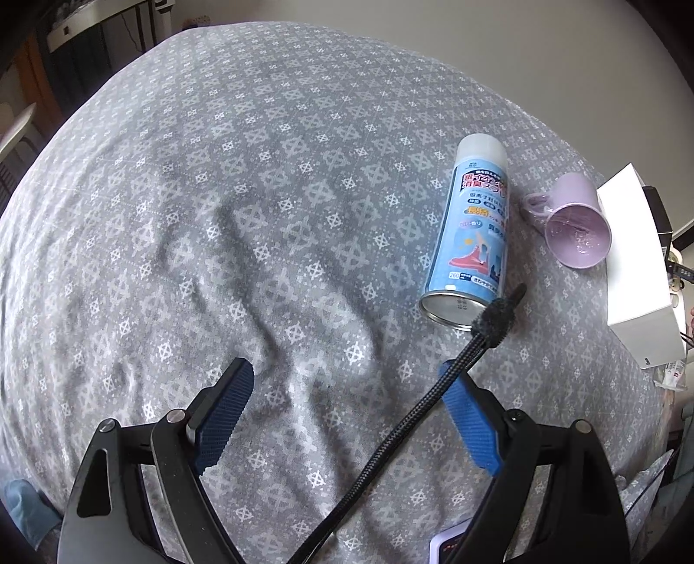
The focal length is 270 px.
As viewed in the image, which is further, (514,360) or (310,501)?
(514,360)

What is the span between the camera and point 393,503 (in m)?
0.12

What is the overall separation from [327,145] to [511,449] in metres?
0.23

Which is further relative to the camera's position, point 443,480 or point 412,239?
point 412,239

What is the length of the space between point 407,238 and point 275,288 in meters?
0.10

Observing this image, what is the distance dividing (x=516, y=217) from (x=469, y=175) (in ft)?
0.35

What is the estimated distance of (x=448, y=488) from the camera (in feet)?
0.42

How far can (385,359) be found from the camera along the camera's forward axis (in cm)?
15.3

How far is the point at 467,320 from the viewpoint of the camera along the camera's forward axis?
0.511ft

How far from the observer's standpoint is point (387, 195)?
19.4 cm

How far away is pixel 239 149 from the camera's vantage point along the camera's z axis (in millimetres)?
184

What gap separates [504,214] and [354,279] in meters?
0.11

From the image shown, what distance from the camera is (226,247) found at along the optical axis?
15.6 centimetres

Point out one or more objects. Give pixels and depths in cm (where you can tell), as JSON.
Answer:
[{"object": "black braided cable", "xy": [416, 408]}, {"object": "white box", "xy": [638, 269]}, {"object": "grey patterned cloth", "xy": [260, 195], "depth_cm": 17.3}, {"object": "blue spray can", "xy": [470, 234], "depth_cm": 14.4}, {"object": "lilac mug", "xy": [572, 221]}]

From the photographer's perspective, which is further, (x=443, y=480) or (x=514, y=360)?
(x=514, y=360)

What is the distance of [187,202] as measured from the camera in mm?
160

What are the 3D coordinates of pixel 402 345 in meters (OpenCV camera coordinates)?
(0.036, 0.036, 0.158)

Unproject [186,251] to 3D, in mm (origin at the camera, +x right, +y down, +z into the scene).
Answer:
(-101, -23, 150)
